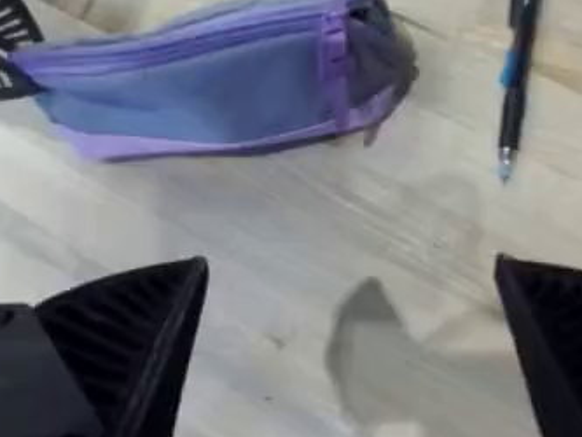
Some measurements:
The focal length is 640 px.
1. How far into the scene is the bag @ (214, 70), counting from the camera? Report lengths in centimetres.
The depth is 32.8 cm.
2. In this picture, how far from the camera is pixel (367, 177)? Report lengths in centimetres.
It's 38.4 cm away.
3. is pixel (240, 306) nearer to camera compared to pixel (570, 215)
No.
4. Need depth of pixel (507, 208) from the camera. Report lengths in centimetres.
Pixel (507, 208) sits about 35.7 cm away.
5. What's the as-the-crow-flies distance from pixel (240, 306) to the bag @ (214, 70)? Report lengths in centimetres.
About 14.8 cm, straight-line.
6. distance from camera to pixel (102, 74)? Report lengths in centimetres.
That's 34.0 cm.
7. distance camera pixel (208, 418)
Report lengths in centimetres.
39.8 cm, roughly.
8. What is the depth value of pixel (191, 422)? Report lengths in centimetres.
Maybe 40.1 cm.
